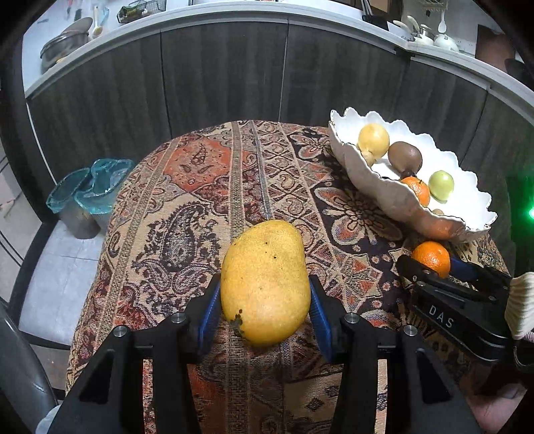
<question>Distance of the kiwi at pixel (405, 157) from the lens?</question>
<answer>9.5 inches</answer>
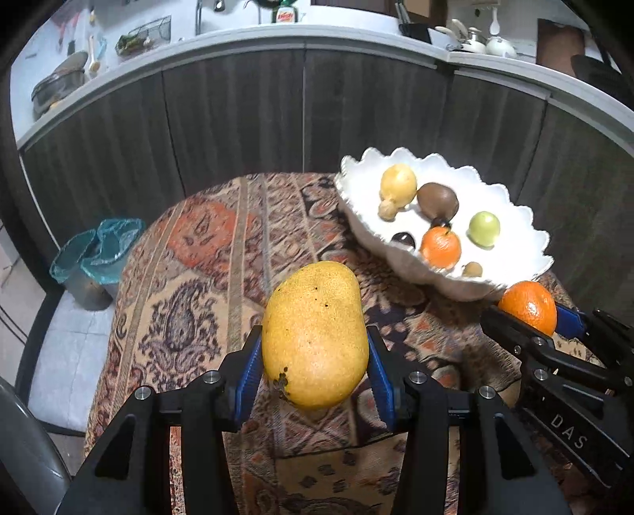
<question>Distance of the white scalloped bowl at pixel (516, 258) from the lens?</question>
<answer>9.1 inches</answer>
